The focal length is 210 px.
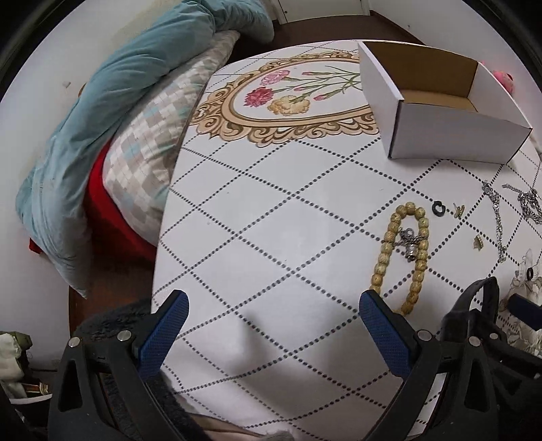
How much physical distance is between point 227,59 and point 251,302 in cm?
64.1

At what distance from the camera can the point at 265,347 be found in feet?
0.498

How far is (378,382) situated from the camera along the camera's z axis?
11.5 centimetres

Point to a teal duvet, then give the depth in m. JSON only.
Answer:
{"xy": [112, 112], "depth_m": 0.254}

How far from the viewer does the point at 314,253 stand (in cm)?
16.3

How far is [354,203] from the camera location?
0.541ft

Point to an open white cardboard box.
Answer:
(437, 98)

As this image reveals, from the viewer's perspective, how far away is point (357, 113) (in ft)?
0.625

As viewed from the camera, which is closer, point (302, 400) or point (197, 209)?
point (302, 400)

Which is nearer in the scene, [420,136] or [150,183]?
[420,136]

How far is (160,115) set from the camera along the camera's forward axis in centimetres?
29.2

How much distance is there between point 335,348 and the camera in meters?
0.136

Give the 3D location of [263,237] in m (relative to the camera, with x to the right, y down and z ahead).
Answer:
(-0.009, 0.006, 0.181)

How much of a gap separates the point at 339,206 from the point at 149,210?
27.2 centimetres

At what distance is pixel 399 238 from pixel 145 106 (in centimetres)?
46.4

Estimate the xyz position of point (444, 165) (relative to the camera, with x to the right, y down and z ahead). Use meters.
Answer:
(0.167, -0.064, 0.145)

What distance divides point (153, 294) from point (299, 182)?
0.200m

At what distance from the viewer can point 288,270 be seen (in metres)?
0.166

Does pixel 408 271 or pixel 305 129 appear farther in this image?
pixel 305 129
